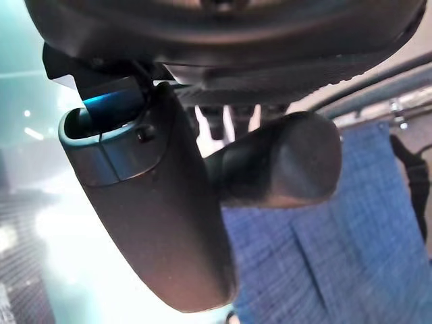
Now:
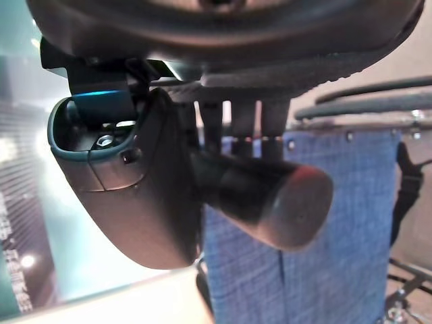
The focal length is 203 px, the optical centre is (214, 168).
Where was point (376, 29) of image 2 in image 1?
on the gripper
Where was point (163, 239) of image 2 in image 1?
[180, 245]
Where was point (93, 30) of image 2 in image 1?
on the gripper
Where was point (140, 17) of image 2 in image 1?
on the gripper
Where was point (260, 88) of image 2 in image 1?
on the gripper
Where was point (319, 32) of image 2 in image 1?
on the gripper
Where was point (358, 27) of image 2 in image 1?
on the gripper
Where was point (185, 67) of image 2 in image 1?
on the gripper
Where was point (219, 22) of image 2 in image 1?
on the gripper
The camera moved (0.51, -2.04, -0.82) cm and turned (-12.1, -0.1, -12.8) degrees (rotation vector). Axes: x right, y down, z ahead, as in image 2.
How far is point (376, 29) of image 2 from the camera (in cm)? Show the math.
In image 1: it moves with the camera, so can't triangulate
Depth by eye ≈ 4.6 cm
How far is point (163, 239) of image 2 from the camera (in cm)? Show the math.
In image 1: (180, 245)
Lens distortion: small
With the camera's turn undone = (180, 245) rotated by (12.1, 0.1, 12.8) degrees = (171, 191)
Parallax in y = 191 - 239 = -48 px
Pixels from centre = 191 - 168 = 23 px
Depth = (focal length * move down - pixels from centre * move ahead) / parallax = (203 * (-2.04) - 23 * (-0.82)) / (-48) = (-414.12 - (-18.86)) / (-48) = -395.26 / (-48) = 8.2 cm
